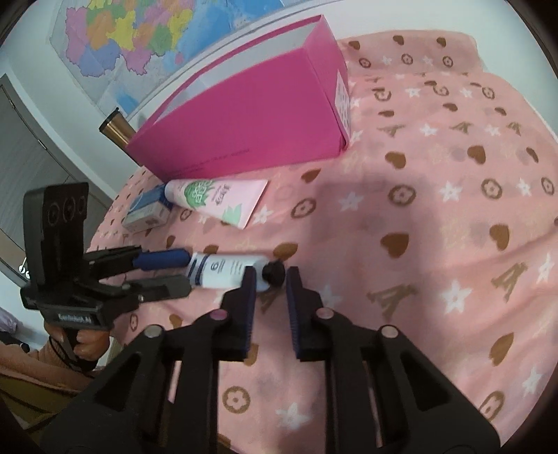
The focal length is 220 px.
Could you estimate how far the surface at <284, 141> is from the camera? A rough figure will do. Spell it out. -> Nineteen centimetres
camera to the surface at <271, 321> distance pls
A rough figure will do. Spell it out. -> Thirteen centimetres
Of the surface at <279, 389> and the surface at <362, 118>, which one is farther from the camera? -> The surface at <362, 118>
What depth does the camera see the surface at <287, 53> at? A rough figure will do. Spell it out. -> Eleven centimetres
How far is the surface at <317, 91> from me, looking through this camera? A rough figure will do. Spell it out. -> Thirteen centimetres
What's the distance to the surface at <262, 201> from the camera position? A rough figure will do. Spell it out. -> Twenty centimetres
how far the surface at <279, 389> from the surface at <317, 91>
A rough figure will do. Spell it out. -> Twenty centimetres
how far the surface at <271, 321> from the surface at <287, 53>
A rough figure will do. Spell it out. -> Eighteen centimetres
